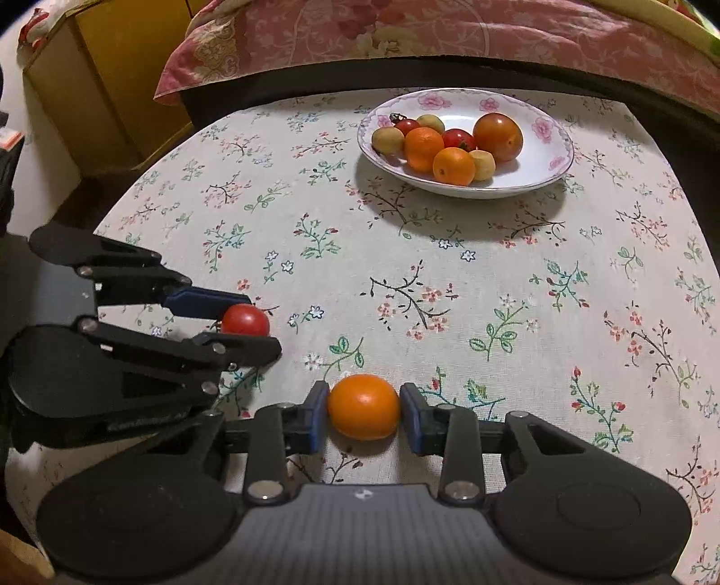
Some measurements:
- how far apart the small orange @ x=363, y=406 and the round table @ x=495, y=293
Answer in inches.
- approximately 4.5 inches
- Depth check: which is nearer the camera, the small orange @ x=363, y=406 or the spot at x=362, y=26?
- the small orange @ x=363, y=406
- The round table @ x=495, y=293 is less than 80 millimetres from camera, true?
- no
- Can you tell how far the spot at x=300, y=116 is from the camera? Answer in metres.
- approximately 0.358 metres
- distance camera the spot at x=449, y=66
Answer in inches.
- approximately 11.8 inches
